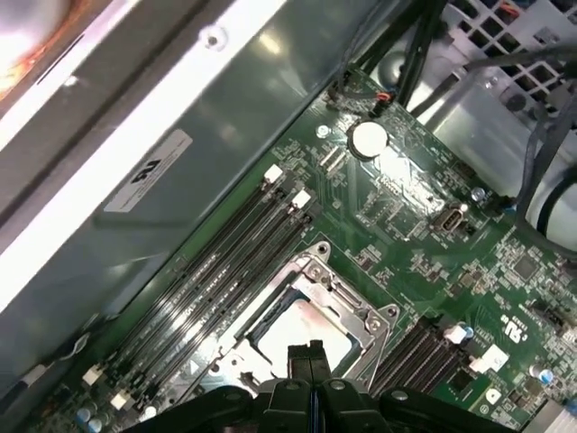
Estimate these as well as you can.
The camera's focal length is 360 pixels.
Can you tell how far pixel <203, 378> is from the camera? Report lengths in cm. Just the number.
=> 21
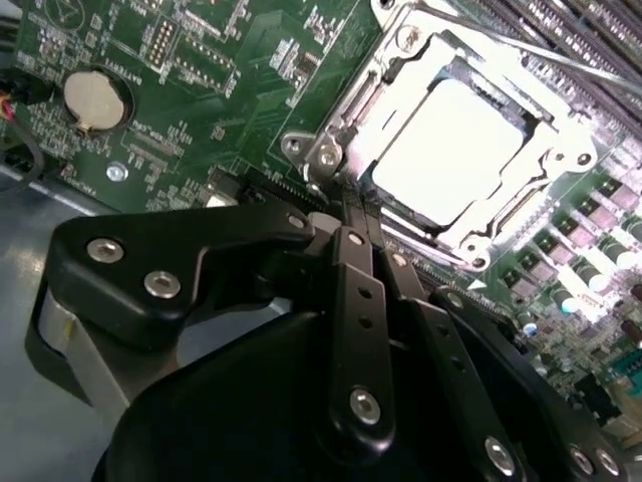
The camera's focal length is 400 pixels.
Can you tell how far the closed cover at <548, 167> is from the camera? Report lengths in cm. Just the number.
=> 14
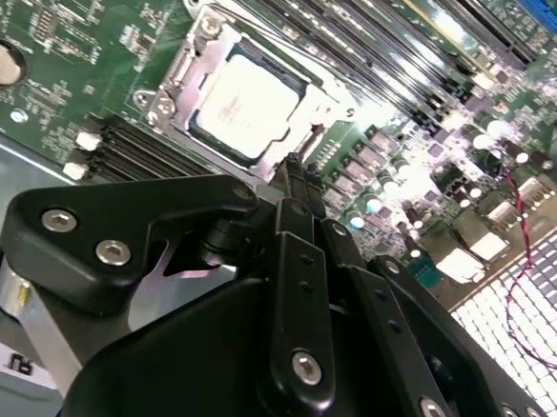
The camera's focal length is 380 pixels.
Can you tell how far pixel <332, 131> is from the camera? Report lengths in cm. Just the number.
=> 21
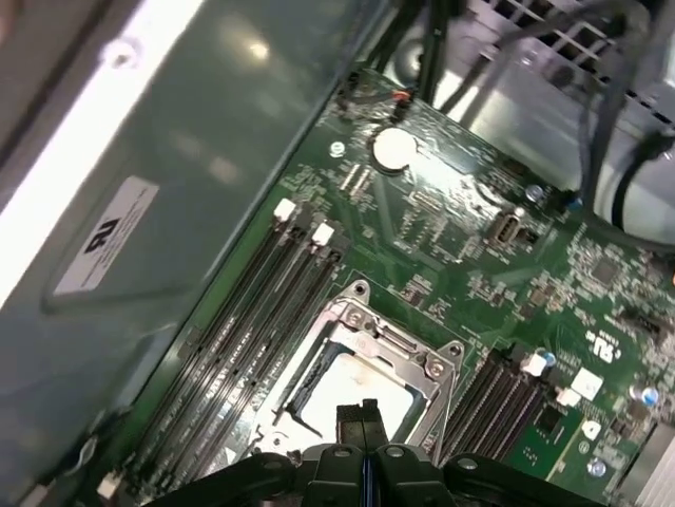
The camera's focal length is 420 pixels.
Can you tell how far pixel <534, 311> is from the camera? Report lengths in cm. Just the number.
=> 21
